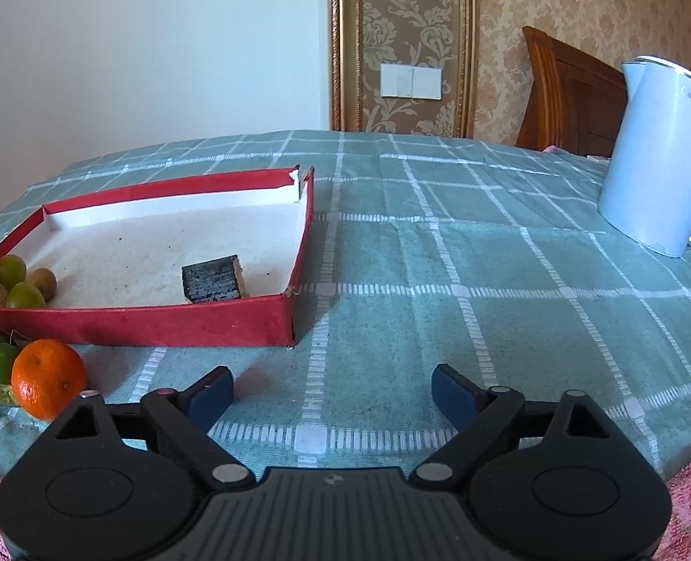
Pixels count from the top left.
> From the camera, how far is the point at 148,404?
~7.6 centimetres
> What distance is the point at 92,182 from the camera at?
~44.5 centimetres
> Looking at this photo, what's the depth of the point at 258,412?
~14.4 centimetres
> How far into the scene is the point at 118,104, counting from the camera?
~67.7 centimetres
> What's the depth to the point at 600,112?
~89.9 centimetres
